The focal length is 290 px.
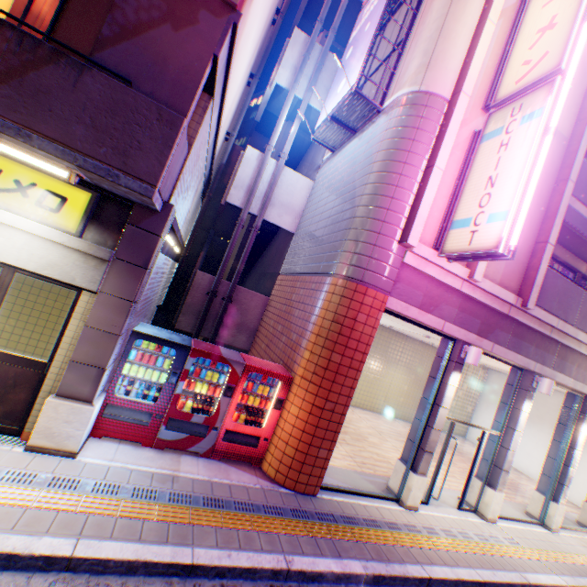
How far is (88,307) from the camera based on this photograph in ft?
15.6

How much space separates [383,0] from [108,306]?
9.90 metres

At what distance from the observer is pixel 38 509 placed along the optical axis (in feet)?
12.0

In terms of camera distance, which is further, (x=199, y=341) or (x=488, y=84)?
(x=488, y=84)

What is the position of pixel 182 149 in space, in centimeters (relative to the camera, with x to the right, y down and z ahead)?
(-175, -226, 460)

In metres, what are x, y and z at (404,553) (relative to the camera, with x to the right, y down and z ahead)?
(2.03, 4.78, 5.39)

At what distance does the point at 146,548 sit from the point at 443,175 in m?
8.43

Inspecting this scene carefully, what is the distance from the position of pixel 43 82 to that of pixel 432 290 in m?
7.49

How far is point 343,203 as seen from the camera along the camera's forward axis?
298 inches

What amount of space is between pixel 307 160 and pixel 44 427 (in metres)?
12.8

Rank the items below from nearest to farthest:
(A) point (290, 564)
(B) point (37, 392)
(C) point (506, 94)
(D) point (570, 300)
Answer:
(A) point (290, 564) → (B) point (37, 392) → (C) point (506, 94) → (D) point (570, 300)

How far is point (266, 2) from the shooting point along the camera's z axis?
7.43 metres

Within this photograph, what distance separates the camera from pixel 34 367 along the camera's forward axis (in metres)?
4.64

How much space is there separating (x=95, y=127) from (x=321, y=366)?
540 cm

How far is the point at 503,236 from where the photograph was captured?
5.06 metres

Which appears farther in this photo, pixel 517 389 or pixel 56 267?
pixel 517 389

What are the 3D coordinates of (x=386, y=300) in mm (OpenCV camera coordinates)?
(2020, 149, 6367)

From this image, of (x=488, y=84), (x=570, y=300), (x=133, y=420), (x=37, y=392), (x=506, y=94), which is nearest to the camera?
(x=37, y=392)

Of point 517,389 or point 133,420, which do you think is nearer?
point 133,420

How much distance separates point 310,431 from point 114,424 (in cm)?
374

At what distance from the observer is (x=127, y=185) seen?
3.95 m

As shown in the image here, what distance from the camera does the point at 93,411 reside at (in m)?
4.74

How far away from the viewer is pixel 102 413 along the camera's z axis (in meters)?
5.33
